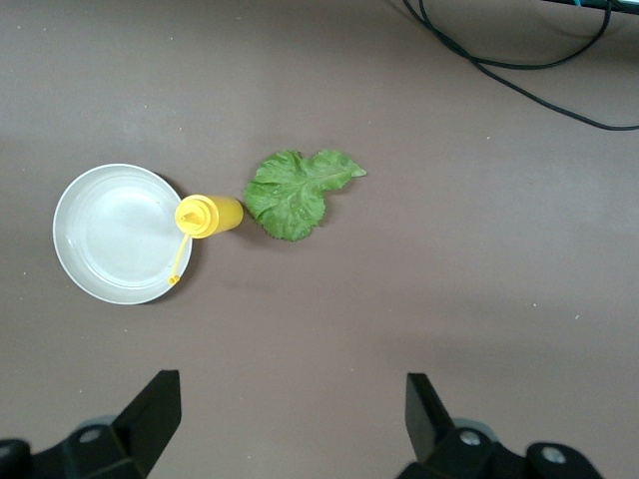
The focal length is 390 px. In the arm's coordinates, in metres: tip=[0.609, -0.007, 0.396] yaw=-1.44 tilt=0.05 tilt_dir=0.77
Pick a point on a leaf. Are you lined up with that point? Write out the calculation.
Leaf: pixel (295, 191)
Going straight down, the gripper lands at: (320, 261)
Gap right in the picture ≈ -0.034 m
Gap up in the picture ≈ 0.101 m
Picture right, in the arm's axes = (cos(yaw), sin(yaw)) = (cos(-1.44), sin(-1.44)) = (0.130, -0.991)
Picture up, in the arm's axes = (-sin(yaw), cos(yaw)) = (0.991, 0.130)
Move = gap right × picture right + gap up × picture up = -0.034 × (0.130, -0.991) + 0.101 × (0.991, 0.130) = (0.096, 0.047) m
New position = tip + move = (0.609, -0.007) + (0.096, 0.047) = (0.705, 0.040) m
Distance to move = √(0.096² + 0.047²) = 0.107 m
Lined up (within 0.02 m)? 0.107 ≥ 0.02, so no
